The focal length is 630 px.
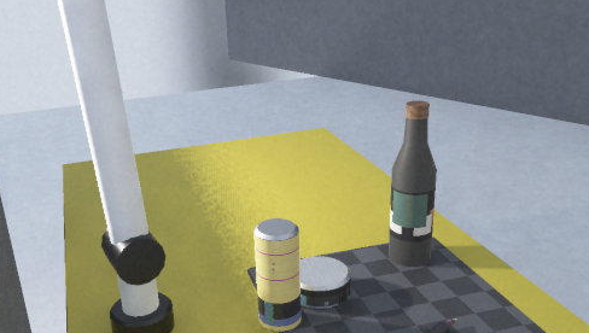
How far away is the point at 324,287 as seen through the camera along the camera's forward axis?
80.1 cm

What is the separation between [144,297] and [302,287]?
200 mm

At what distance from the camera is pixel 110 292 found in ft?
2.817

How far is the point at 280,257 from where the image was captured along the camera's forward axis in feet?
2.383

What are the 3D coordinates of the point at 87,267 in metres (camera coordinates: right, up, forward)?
(-0.310, -0.152, 0.924)

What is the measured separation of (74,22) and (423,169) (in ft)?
1.585

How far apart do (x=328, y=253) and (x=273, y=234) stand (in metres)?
0.245

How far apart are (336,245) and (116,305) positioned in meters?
0.356

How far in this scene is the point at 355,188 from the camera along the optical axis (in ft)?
3.854

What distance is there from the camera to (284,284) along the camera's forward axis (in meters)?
0.740

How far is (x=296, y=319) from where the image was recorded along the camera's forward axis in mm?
769

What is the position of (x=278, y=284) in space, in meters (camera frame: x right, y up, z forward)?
(-0.019, -0.139, 0.739)

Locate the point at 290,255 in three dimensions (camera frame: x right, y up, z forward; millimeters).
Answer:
(-5, -103, 731)

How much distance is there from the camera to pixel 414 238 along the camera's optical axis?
35.18 inches

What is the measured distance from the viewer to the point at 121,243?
0.705 m

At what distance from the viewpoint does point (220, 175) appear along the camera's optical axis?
1.252m
